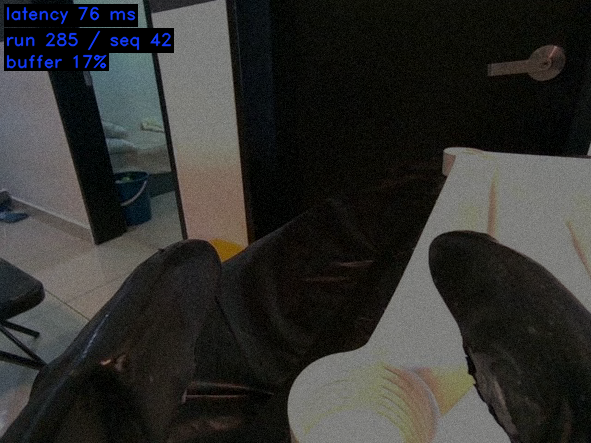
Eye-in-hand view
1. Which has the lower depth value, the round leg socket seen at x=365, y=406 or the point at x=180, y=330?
the point at x=180, y=330
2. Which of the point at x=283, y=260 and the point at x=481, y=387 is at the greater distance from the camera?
the point at x=283, y=260
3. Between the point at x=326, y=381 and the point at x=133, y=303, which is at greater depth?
the point at x=326, y=381
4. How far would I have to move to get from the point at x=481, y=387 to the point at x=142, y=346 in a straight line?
7.0 cm
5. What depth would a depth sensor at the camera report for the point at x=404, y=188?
44.5 cm
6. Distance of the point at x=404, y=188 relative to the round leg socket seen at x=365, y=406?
34.7 cm
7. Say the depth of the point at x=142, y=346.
6.1 cm
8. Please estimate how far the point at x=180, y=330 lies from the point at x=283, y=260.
20.7 cm
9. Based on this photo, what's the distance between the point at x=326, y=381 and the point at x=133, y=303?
9.0 cm
